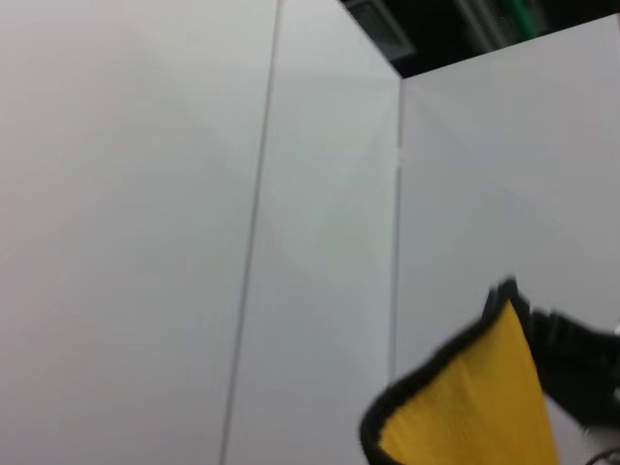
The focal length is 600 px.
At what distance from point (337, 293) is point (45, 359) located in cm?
42.4

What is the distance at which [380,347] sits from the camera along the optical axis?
2.978ft

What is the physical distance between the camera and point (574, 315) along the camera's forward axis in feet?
2.787

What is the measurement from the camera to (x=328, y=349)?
796 mm

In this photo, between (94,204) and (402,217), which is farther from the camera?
(402,217)

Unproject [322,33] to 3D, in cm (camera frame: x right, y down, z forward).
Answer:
(1.8, -28.6, 87.4)

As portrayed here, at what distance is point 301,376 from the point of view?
74.1 cm

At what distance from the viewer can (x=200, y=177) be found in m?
0.646

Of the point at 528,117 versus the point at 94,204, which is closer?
the point at 94,204

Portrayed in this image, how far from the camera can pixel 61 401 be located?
19.56 inches

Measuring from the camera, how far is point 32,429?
0.476m

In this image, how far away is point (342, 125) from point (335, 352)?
330 millimetres

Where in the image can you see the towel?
(472,414)

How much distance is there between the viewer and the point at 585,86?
3.052ft

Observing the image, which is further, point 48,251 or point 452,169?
point 452,169

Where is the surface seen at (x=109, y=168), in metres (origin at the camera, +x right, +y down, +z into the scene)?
(-0.184, -0.059, 0.558)

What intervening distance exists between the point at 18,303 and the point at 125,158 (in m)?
0.167

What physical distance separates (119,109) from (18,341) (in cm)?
22.9
